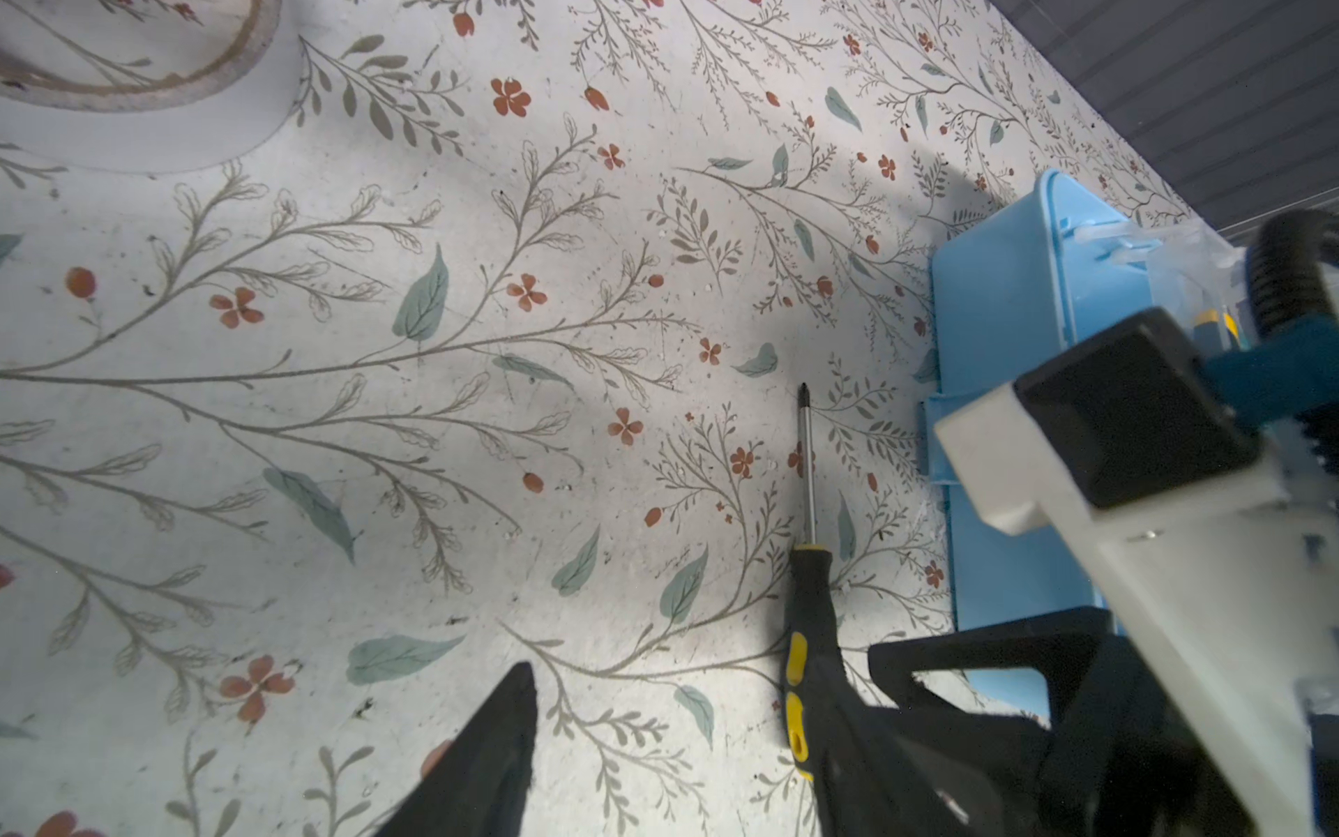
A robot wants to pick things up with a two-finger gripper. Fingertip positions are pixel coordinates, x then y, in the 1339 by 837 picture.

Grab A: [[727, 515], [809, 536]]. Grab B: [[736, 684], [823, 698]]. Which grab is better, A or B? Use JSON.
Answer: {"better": "B", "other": "finger_hits_object"}

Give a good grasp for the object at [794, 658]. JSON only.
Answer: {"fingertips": [[759, 645], [831, 655]]}

